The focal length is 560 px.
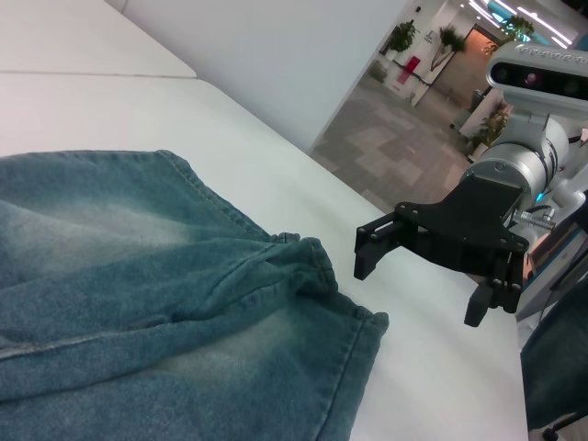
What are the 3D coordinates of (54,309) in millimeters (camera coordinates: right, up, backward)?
(-113, -42, -275)

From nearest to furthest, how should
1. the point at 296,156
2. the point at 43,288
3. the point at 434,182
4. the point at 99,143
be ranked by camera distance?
the point at 43,288, the point at 99,143, the point at 296,156, the point at 434,182

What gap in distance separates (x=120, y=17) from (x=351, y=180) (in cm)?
234.1

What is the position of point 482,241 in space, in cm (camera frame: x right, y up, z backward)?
(12.3, -1.1, -35.4)

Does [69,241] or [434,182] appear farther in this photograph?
[434,182]

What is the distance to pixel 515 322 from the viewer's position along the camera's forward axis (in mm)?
740

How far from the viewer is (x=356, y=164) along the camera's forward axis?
350.2 centimetres

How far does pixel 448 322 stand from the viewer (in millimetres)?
618

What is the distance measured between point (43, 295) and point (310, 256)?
0.25 metres

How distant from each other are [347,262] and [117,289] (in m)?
0.33

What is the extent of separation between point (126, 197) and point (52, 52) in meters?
0.27

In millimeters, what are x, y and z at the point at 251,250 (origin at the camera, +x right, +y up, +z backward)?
(-28, -21, -436)

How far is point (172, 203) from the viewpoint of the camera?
19.33 inches

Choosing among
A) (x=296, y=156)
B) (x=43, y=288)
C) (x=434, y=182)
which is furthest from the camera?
(x=434, y=182)

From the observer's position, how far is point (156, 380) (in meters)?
0.28

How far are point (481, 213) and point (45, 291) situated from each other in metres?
0.27

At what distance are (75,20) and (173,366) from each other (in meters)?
0.62

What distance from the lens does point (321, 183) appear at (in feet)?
2.54

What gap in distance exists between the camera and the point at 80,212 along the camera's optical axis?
400mm

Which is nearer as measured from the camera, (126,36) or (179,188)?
(179,188)

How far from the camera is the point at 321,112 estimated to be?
86.1 centimetres

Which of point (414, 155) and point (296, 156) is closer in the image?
point (296, 156)

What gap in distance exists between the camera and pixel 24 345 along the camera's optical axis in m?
0.25
